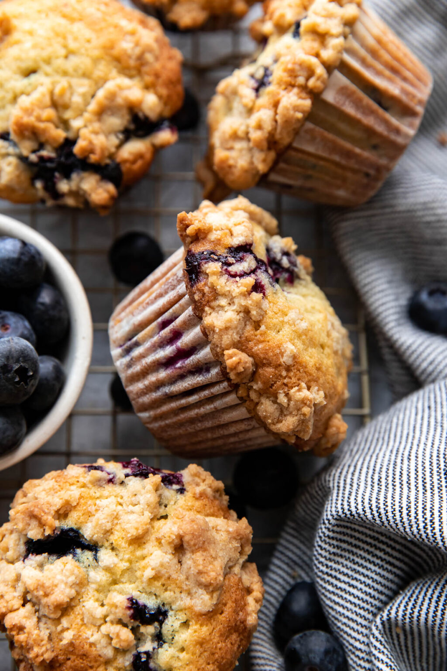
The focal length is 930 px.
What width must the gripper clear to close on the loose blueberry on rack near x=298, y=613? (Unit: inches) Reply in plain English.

The physical width of the loose blueberry on rack near x=298, y=613 comes out to 0.6 inches.

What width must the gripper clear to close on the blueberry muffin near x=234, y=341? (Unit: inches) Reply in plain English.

The physical width of the blueberry muffin near x=234, y=341 comes out to 2.7 inches.

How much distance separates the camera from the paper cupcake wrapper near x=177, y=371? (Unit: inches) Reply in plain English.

Seen from the camera, the paper cupcake wrapper near x=177, y=371 lies at a depth of 10.1 inches.

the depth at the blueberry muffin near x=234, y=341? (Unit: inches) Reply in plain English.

The estimated depth of the blueberry muffin near x=234, y=341 from the camera is 9.5 inches.

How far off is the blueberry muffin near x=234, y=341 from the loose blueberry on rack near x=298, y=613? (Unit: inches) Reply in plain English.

Measured in 3D, the distance from the loose blueberry on rack near x=298, y=613 to the blueberry muffin near x=234, y=341 is 3.6 inches.

